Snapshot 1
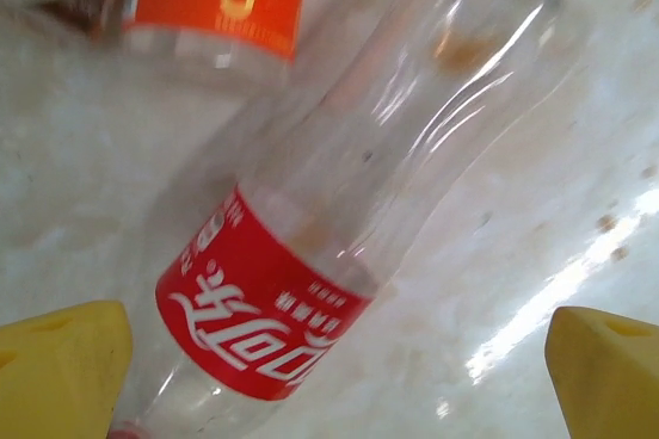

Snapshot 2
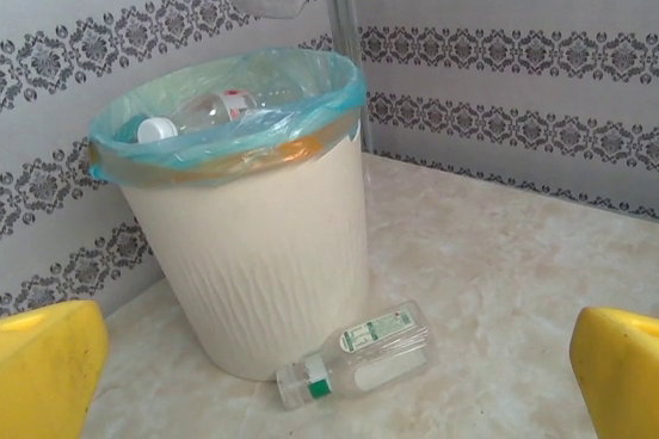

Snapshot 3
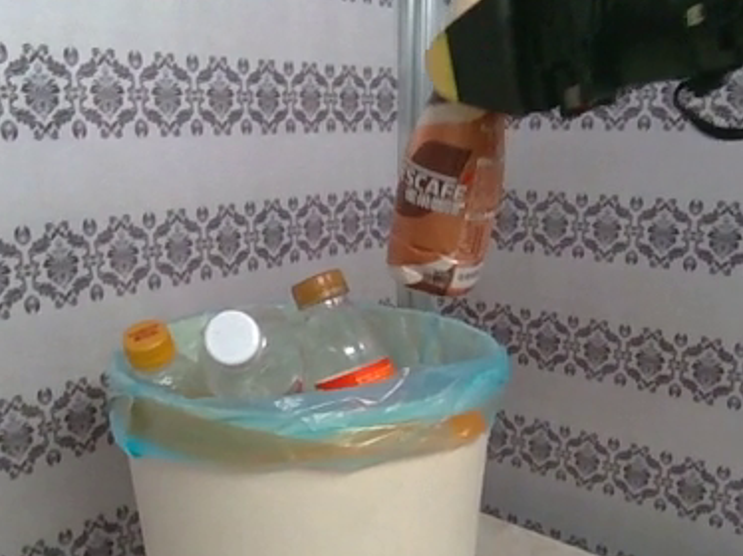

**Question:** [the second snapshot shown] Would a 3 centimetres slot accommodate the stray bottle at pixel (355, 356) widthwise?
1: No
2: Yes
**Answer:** 1

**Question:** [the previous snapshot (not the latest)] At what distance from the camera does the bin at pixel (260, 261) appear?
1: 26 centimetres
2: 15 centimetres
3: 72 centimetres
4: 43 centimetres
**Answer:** 4

